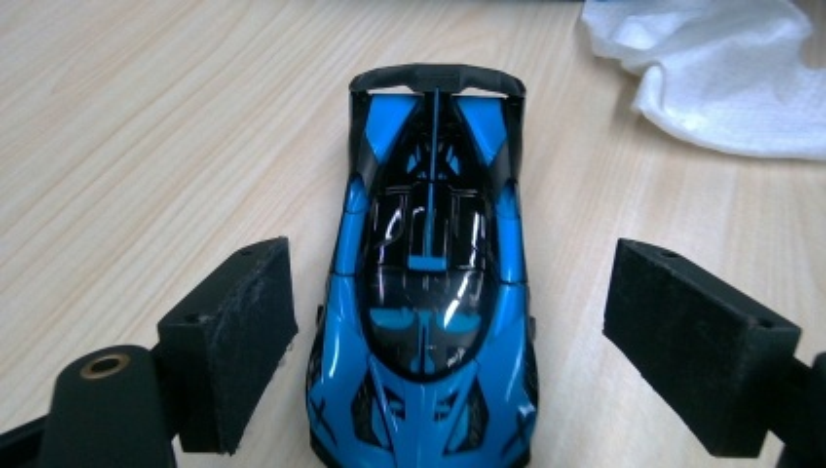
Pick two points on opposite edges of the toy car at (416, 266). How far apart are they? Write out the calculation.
Physical size ~ 6.3 cm
Opposite edges: (332, 266), (525, 266)
Size in pixels = 525 - 332 = 193 px
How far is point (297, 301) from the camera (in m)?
0.158
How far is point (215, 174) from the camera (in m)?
0.188
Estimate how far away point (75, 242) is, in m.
0.173
